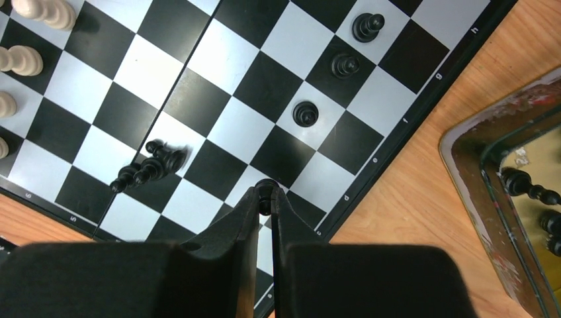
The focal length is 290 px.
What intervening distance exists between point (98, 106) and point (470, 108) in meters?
0.24

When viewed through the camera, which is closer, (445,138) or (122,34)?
(122,34)

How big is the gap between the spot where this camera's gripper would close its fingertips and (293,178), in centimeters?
4.2

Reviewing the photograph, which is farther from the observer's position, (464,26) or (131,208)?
(131,208)

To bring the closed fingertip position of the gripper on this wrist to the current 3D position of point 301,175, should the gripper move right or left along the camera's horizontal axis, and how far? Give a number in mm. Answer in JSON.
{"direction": "right", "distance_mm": 21}

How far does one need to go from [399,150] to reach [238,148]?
0.10 metres

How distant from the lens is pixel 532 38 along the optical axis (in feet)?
0.60

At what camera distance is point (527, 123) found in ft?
0.51

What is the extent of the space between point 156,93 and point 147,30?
0.04m

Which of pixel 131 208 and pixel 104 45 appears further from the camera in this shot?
pixel 131 208

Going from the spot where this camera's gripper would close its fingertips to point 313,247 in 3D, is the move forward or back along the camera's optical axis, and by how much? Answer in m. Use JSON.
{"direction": "back", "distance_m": 0.116}

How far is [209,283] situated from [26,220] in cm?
24.3

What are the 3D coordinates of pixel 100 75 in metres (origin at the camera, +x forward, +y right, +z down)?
(0.168, -0.106, -0.049)

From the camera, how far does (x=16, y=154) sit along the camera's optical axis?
0.18 metres

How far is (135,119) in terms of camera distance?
6.92 inches

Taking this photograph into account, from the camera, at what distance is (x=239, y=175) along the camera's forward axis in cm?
18.7

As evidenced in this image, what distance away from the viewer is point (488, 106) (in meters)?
0.19

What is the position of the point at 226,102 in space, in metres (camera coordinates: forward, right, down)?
(0.174, -0.031, -0.033)

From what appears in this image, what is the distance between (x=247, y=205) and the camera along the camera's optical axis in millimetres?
113

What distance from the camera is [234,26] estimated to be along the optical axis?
16.3 centimetres

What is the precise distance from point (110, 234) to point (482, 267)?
0.29 meters

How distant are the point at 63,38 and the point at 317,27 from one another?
14.7cm

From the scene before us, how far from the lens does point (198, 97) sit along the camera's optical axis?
173mm

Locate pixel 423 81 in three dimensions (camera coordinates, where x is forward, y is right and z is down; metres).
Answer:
(0.173, 0.089, -0.046)

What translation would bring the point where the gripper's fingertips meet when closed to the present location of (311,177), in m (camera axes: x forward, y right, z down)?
(0.039, 0.028, -0.006)
